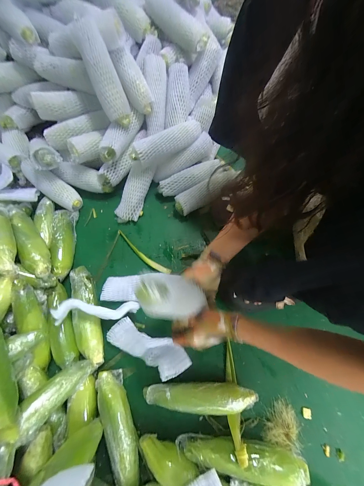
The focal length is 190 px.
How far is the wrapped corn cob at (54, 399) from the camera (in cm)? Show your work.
Edges: (90, 363), (17, 443)
True size ≈ 21.7 cm
Apparent size = √((90 - 17)² + (443 - 363)²) = 108 px
Distance from the camera = focal length · true size / apparent size = 190 · 21.7 / 108 = 38.2 cm
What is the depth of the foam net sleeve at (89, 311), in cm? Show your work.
Edges: (50, 313), (139, 305)
True size ≈ 20.1 cm
Apparent size = √((139 - 50)² + (313 - 305)²) = 89 px
Distance from the camera = focal length · true size / apparent size = 190 · 20.1 / 89 = 42.9 cm
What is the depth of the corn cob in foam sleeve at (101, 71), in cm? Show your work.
Edges: (79, 17), (124, 126)
True size ≈ 30.3 cm
Apparent size = √((124 - 79)² + (126 - 17)²) = 118 px
Distance from the camera = focal length · true size / apparent size = 190 · 30.3 / 118 = 48.8 cm
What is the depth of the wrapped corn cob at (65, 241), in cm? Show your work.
Edges: (66, 211), (58, 281)
True size ≈ 20.7 cm
Apparent size = √((66 - 58)² + (281 - 211)²) = 70 px
Distance from the camera = focal length · true size / apparent size = 190 · 20.7 / 70 = 56.2 cm
